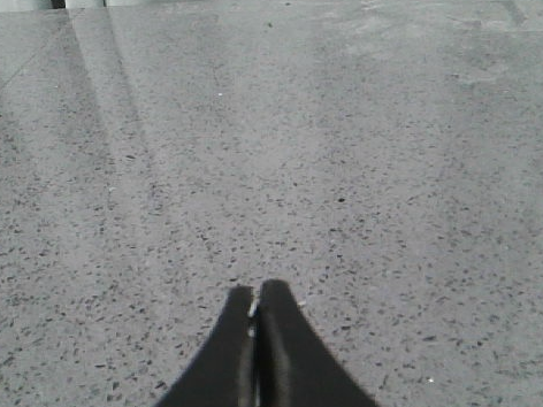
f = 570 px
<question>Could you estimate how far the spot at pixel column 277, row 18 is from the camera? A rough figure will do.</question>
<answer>54 cm</answer>
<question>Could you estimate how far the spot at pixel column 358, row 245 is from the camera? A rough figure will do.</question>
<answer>24 cm</answer>
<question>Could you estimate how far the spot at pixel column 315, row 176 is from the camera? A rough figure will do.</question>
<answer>29 cm</answer>
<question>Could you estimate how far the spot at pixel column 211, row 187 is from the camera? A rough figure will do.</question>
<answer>29 cm</answer>
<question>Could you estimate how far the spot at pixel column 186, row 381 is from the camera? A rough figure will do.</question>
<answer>8 cm</answer>
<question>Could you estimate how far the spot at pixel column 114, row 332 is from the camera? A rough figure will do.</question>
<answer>21 cm</answer>
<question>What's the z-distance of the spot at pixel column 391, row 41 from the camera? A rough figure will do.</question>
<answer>46 cm</answer>
